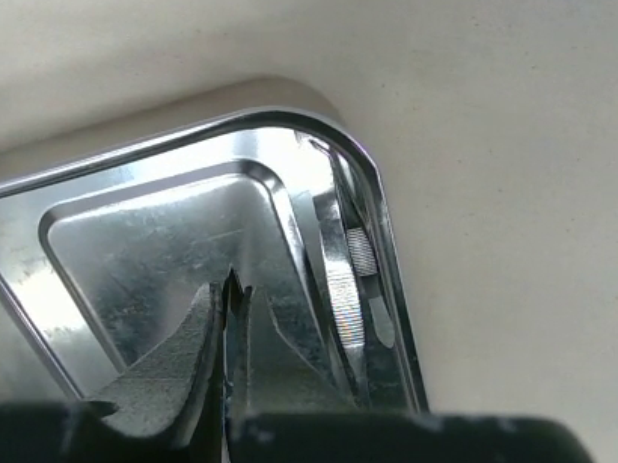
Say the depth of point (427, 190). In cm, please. 21 centimeters.
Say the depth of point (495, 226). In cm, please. 22 centimeters.
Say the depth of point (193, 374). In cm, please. 9 centimeters.
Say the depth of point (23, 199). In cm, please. 21 centimeters.
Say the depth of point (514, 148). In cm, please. 20 centimeters.
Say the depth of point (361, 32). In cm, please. 18 centimeters.
